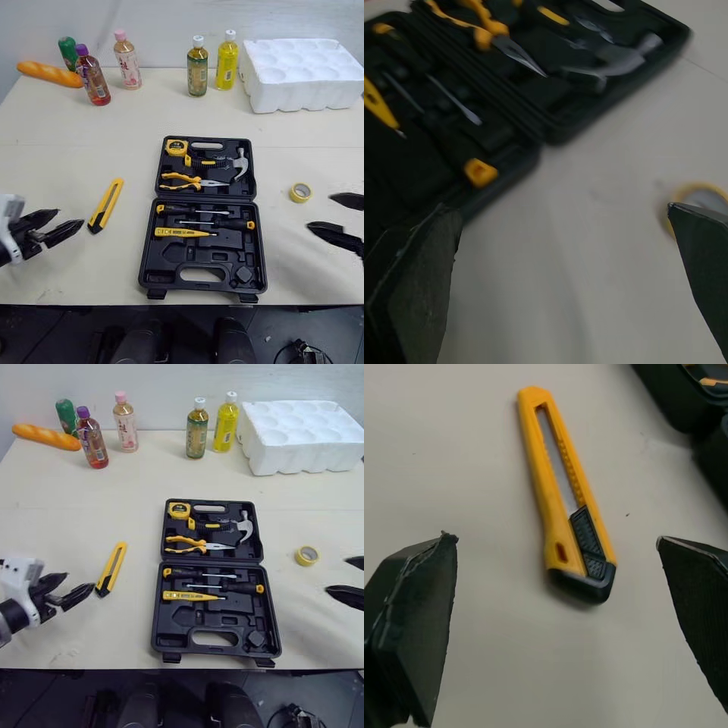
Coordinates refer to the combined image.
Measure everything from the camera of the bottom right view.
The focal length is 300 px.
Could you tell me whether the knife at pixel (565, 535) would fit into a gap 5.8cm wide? Yes.
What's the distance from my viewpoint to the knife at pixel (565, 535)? The camera is 14.1cm from the knife at pixel (565, 535).
